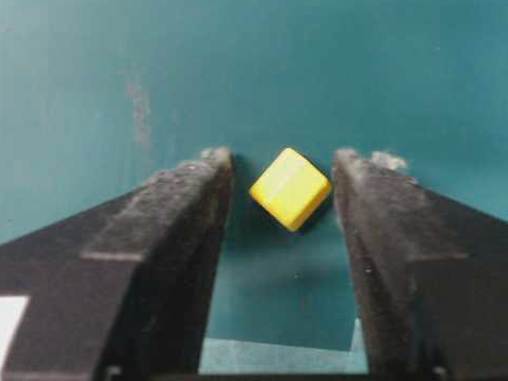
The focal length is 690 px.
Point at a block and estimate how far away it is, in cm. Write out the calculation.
Pixel: (290, 186)
Edges: (270, 216), (315, 164)
Apparent span = √((315 − 270)² + (216 − 164)²) = 69 px
True span ≈ 1.4 cm
Depth = focal length × true span / apparent span = 690 × 1.4 / 69 = 14.0 cm
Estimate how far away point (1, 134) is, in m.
0.143
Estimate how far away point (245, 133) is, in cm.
15.5
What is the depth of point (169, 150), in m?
0.151
